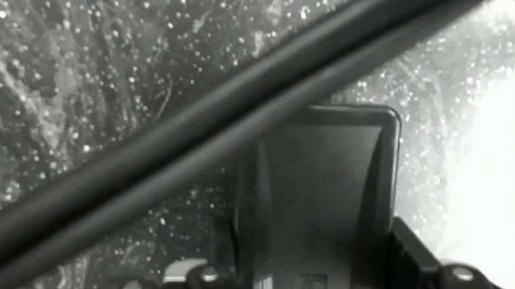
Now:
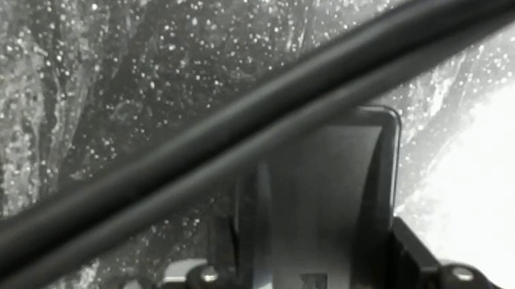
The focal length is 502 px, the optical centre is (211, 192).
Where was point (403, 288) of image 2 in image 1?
on the gripper
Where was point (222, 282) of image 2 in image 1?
on the gripper
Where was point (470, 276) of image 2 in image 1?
on the gripper
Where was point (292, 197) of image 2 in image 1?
moved
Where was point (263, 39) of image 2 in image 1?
hidden
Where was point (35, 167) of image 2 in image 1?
out of view
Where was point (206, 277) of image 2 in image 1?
on the gripper
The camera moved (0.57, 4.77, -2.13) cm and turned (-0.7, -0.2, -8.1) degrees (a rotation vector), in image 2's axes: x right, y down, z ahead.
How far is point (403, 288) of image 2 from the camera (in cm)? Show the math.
Match in image 1: it moves with the camera, so can't triangulate
Estimated depth ≈ 14.2 cm
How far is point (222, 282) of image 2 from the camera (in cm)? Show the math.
Match in image 1: it moves with the camera, so can't triangulate
Estimated depth ≈ 12.0 cm
